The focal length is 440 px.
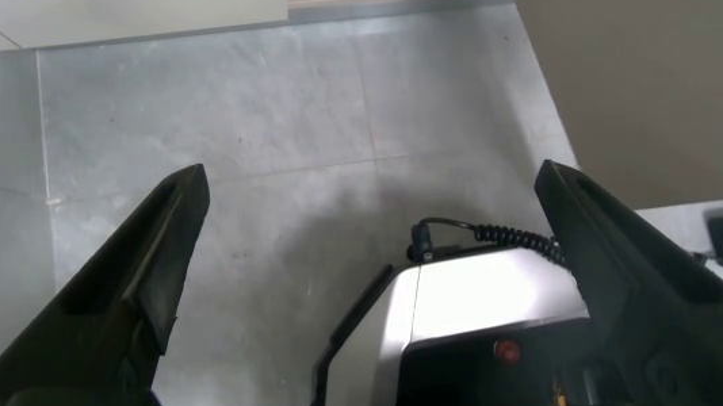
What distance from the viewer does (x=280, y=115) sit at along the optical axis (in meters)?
0.783

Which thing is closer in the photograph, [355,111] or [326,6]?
[326,6]

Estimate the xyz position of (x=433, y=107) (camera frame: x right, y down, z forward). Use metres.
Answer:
(0.131, -0.177, 0.824)

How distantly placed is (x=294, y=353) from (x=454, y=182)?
0.411 metres

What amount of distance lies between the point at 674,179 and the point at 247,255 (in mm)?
619

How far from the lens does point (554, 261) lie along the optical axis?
0.542 meters

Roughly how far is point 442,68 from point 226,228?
49.0cm

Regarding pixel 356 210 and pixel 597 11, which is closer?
pixel 597 11

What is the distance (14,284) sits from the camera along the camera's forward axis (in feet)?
2.018

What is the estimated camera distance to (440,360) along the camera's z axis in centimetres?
52.6

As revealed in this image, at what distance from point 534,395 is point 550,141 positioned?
49.1 cm

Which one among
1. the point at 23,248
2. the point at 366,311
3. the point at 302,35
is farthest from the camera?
the point at 302,35

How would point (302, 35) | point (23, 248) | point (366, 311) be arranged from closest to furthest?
point (366, 311)
point (23, 248)
point (302, 35)

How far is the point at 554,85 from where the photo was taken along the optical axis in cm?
71.2

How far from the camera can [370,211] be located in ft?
2.574

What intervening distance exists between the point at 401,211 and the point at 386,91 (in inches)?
8.80

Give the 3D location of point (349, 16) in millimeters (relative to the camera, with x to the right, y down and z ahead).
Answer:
(-23, -338, 796)

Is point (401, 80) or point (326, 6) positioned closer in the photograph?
point (326, 6)

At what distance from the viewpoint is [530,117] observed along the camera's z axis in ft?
2.776

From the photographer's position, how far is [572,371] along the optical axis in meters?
0.542

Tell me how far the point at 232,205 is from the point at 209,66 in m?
0.252

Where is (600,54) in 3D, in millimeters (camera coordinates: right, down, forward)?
(320, -200, 604)

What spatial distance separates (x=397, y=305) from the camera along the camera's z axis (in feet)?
1.715
